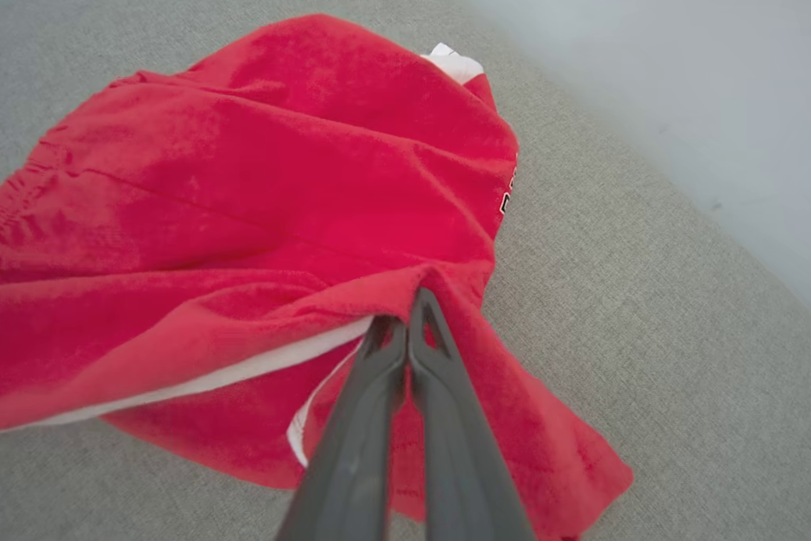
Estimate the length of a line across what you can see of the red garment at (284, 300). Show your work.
True span ≈ 19.5 cm
Endpoints: (256, 482), (330, 18)
Apparent span = √((330 - 256)² + (482 - 18)²) = 470 px
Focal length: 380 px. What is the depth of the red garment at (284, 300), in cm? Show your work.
Depth = focal length · true span / apparent span = 380 · 19.5 / 470 = 15.8 cm
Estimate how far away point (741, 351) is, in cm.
19.4
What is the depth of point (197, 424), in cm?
14.3
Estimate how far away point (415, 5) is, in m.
0.275
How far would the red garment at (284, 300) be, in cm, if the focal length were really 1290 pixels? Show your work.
Depth = focal length · true span / apparent span = 1290 · 19.5 / 470 = 53.5 cm
